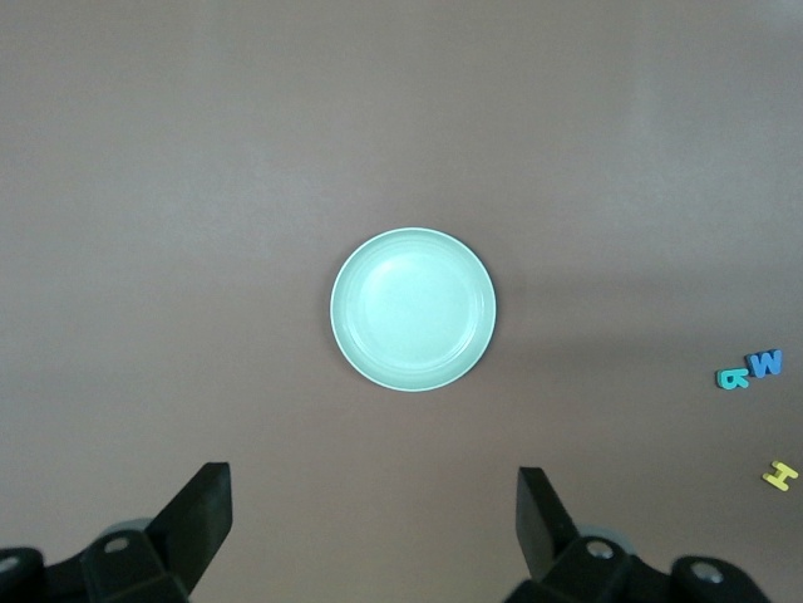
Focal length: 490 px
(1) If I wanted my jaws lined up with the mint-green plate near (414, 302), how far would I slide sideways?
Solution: 0.8 inches right.
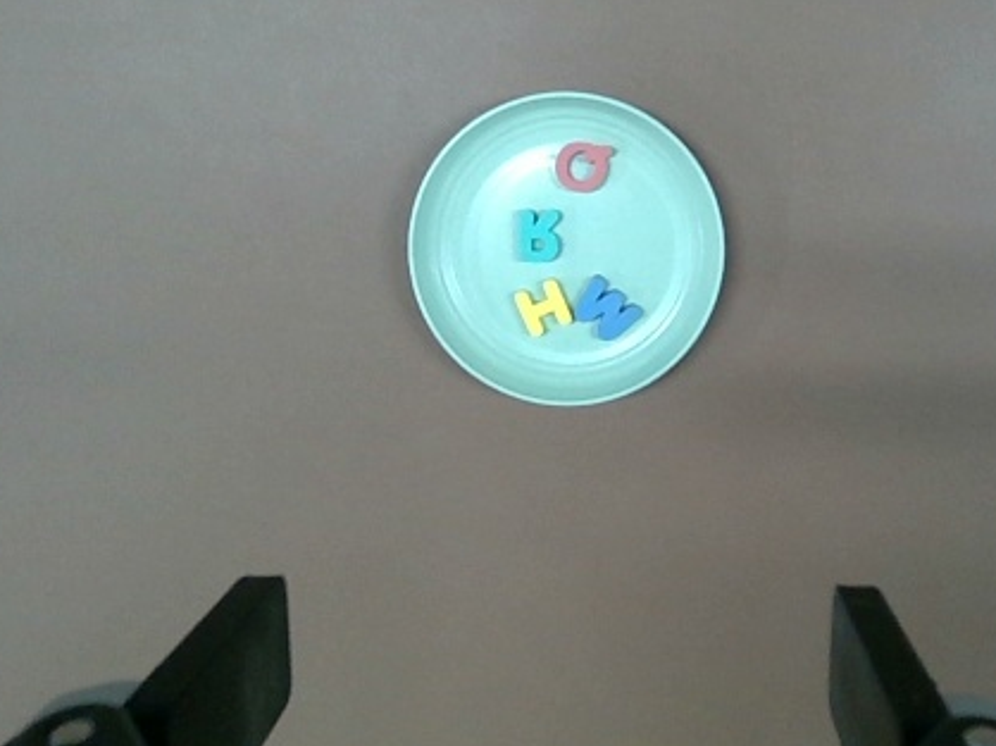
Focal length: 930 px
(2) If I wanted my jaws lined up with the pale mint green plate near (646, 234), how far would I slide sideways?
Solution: 1.1 inches right.
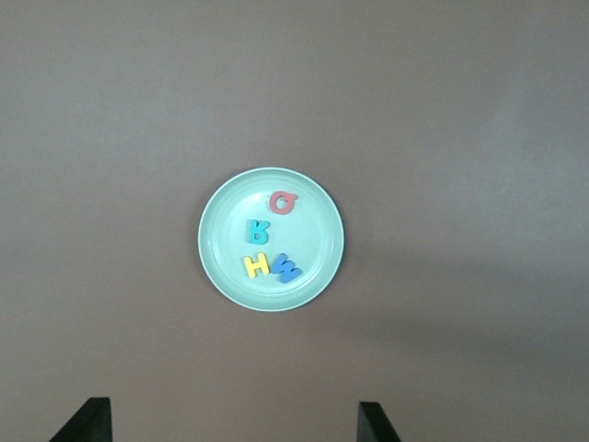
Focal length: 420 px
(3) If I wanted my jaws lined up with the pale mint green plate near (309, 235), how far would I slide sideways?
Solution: 3.0 inches right.
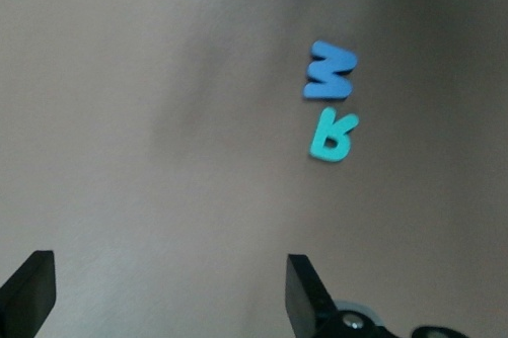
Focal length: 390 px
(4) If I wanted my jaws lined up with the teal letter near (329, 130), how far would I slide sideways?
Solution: 4.0 inches right.
